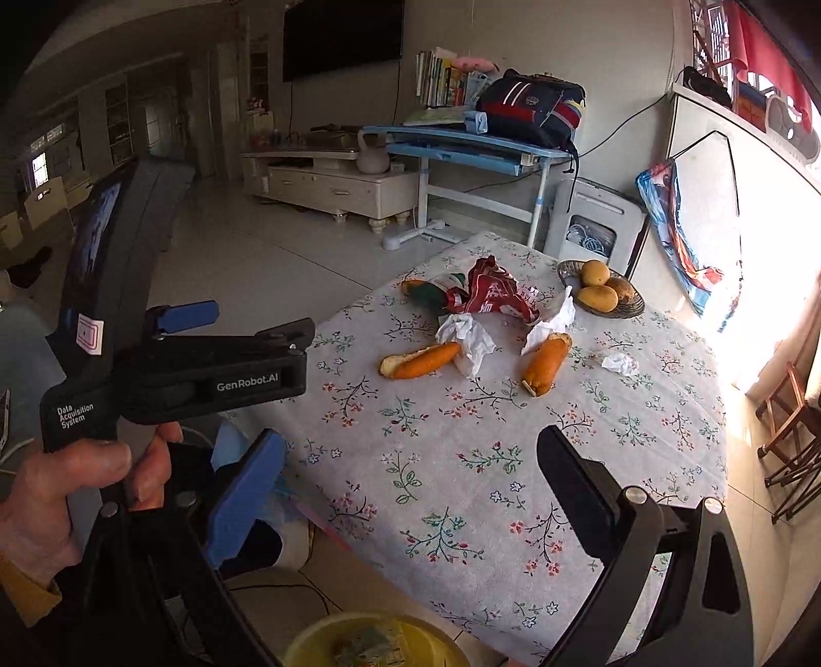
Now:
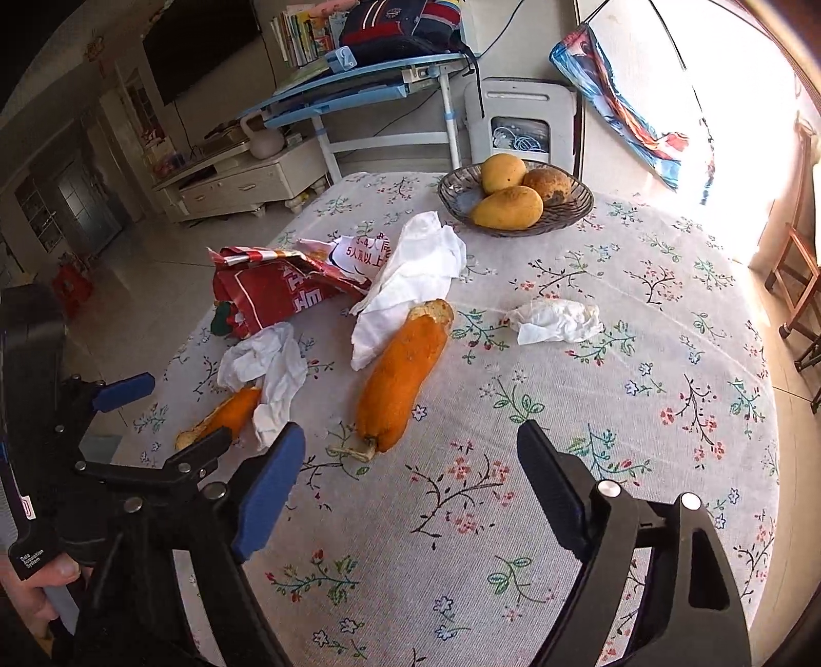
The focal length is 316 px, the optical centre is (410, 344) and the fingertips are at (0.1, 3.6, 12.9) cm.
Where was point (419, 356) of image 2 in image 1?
[558, 357]
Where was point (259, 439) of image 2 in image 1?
[464, 374]
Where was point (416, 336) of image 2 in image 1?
[557, 347]
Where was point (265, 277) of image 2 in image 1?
[483, 281]
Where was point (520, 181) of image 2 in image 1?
[606, 283]
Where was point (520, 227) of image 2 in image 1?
[603, 311]
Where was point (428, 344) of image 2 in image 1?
[562, 353]
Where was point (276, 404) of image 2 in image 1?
[473, 358]
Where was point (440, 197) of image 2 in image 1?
[559, 276]
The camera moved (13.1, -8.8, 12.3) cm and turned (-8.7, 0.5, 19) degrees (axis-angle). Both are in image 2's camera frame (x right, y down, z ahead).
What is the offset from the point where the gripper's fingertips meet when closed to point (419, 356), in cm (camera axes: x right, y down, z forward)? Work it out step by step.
Same point in image 1: (558, 357)
Lens distortion: too large to triangulate
Estimated depth ≈ 16.9 cm
Right of the camera = (x − centre x) × depth / focal length = (419 − 410) × 16.9 / 316 = 0.5 cm
Down from the camera = (y − centre y) × depth / focal length = (356 − 344) × 16.9 / 316 = 0.6 cm
From the fingertips = (right, down, depth) − fingertips = (0.5, 0.6, 16.9) − (0.1, 3.6, 12.9) = (0.4, -3.0, 4.0) cm
Between the fingers? no
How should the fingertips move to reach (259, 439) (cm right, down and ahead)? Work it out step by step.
Same point in image 1: (464, 374)
Lens distortion: too large to triangulate
Estimated depth ≈ 16.0 cm
Right of the camera ≈ -8.6 cm
Down from the camera ≈ 5.4 cm
From the fingertips = (right, down, depth) − fingertips = (-8.6, 5.4, 16.0) − (0.1, 3.6, 12.9) = (-8.7, 1.8, 3.1) cm
Between the fingers? no
